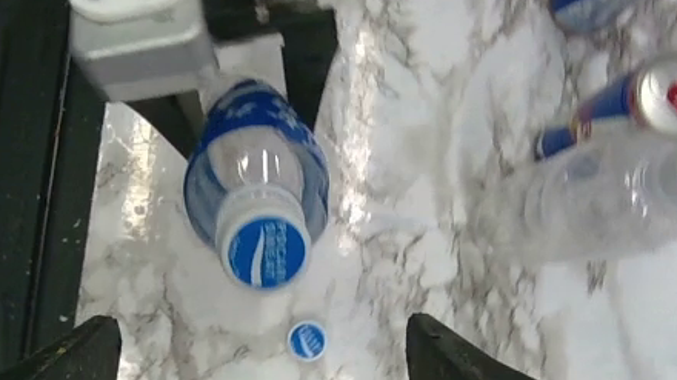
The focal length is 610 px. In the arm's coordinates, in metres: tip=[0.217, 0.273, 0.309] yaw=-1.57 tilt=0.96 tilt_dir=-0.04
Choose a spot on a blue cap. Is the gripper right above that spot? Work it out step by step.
Blue cap: at (266, 251)
Where the gripper would land: (254, 315)
Error right in the image ≈ 0.003 m
Error up in the image ≈ 0.023 m
Image right, in the arm's axes = (cos(yaw), sin(yaw)) = (cos(-1.57), sin(-1.57)) = (0.001, -1.000)
Image up, in the arm's axes = (-sin(yaw), cos(yaw)) = (1.000, 0.001)
Move = error right × image right + error up × image up = 0.003 × (0.001, -1.000) + 0.023 × (1.000, 0.001) = (0.023, -0.003) m
New position = tip + move = (0.217, 0.273) + (0.023, -0.003) = (0.240, 0.270) m
Distance to move = √(0.023² + (-0.003)²) = 0.023 m
Lined up (within 0.02 m)? 0.023 ≥ 0.02, so no
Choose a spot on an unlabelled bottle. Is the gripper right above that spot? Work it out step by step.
Unlabelled bottle: at (605, 194)
Where the gripper would land: (254, 315)
Error right in the image ≈ 0.164 m
Error up in the image ≈ 0.056 m
Image right, in the arm's axes = (cos(yaw), sin(yaw)) = (cos(-1.57), sin(-1.57)) = (0.001, -1.000)
Image up, in the arm's axes = (-sin(yaw), cos(yaw)) = (1.000, 0.001)
Move = error right × image right + error up × image up = 0.164 × (0.001, -1.000) + 0.056 × (1.000, 0.001) = (0.056, -0.164) m
New position = tip + move = (0.217, 0.273) + (0.056, -0.164) = (0.273, 0.109) m
Distance to move = √(0.056² + (-0.164)²) = 0.173 m
Lined up (within 0.02 m)? 0.173 ≥ 0.02, so no
